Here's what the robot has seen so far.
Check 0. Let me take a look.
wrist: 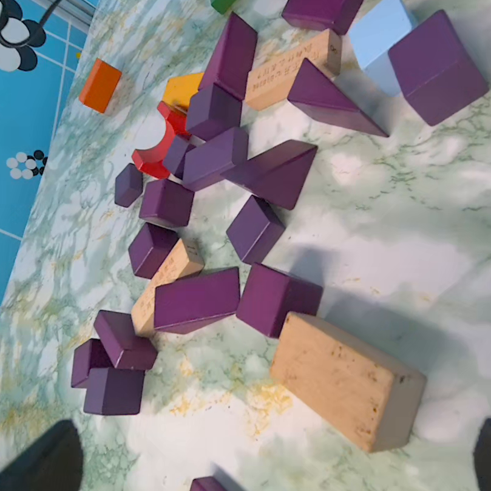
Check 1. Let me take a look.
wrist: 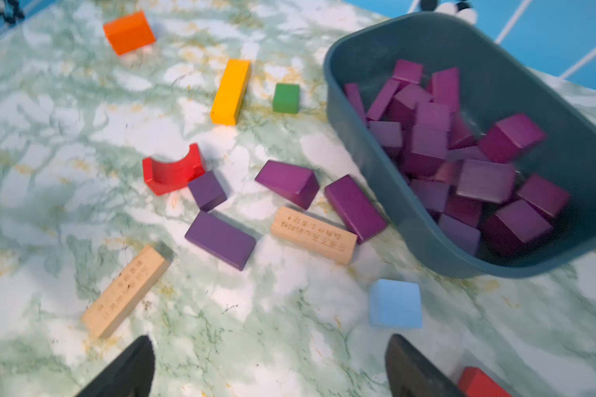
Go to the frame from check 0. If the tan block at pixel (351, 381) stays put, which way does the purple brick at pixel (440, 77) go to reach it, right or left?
Left.
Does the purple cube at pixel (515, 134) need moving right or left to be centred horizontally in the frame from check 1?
Left.
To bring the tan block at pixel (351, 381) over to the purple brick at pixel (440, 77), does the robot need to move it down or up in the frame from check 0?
Up.
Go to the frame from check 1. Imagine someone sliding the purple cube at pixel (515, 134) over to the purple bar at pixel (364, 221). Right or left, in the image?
Left.
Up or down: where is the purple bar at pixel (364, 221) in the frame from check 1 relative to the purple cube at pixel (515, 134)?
Down.
